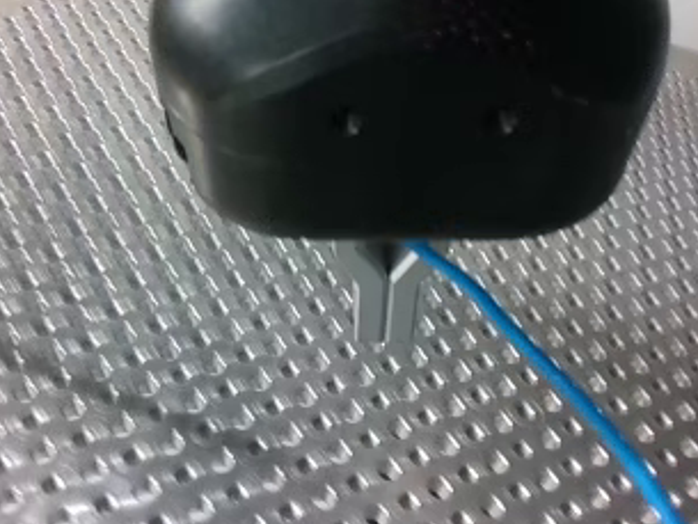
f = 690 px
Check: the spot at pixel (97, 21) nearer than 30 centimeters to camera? no
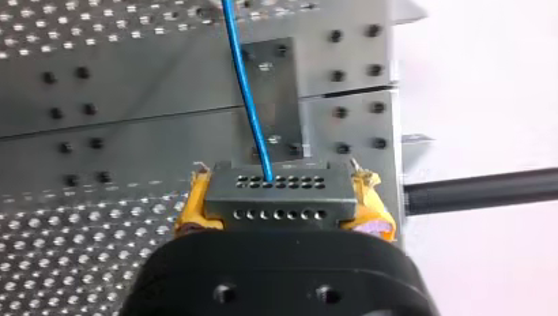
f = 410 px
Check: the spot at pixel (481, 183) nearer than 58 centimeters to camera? yes
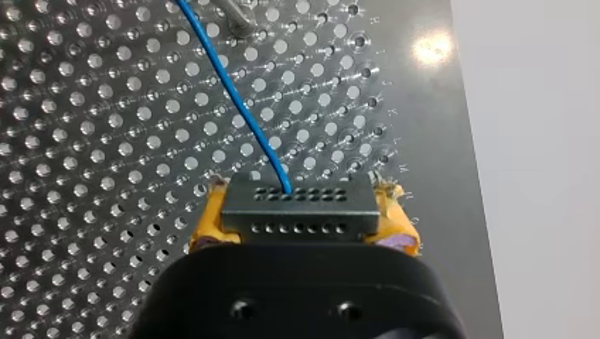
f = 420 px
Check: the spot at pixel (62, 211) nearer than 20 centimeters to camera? no
